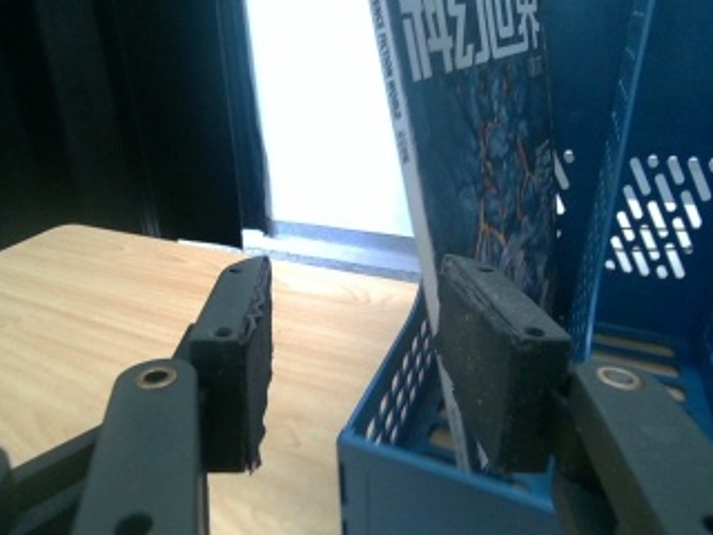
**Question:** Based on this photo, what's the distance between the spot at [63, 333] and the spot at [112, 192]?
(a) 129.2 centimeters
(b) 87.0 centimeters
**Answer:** a

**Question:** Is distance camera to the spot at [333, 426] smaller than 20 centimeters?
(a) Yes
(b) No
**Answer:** b

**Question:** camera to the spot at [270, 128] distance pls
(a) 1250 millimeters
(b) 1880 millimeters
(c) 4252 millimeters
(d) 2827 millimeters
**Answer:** b

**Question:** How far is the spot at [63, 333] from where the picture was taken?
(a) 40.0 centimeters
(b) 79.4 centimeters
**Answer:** a

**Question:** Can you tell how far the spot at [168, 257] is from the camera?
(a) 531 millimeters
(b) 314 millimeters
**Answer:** a

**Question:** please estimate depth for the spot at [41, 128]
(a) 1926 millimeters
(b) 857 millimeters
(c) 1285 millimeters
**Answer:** c

